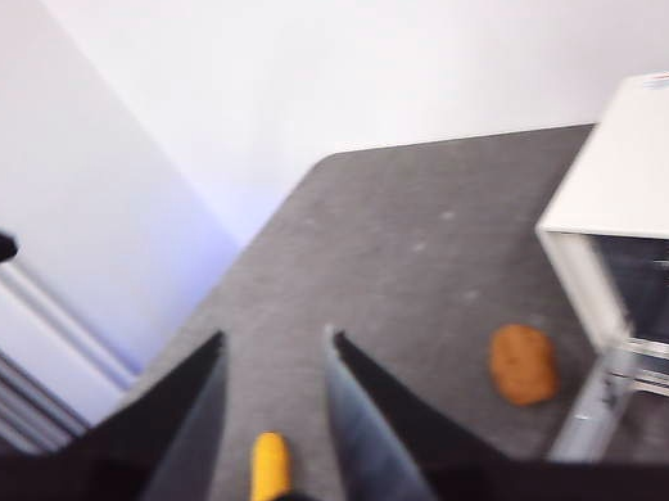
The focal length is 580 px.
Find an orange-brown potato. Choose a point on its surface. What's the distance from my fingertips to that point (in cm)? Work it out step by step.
Where the fingertips would meet: pixel (283, 343), depth ≈ 13.4 cm
Orange-brown potato: pixel (523, 364), depth ≈ 56.0 cm
Ahead = object depth − fingertip depth = 56.0 − 13.4 = 42.6 cm
Right of the fingertips ≈ 23.1 cm
Down from the fingertips ≈ 10.2 cm
Total distance = √(ahead² + right² + down²) = √(42.6² + 23.1² + 10.2²) = 49.5 cm
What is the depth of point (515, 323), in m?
0.657
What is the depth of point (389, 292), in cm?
80.8
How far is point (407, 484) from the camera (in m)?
0.079
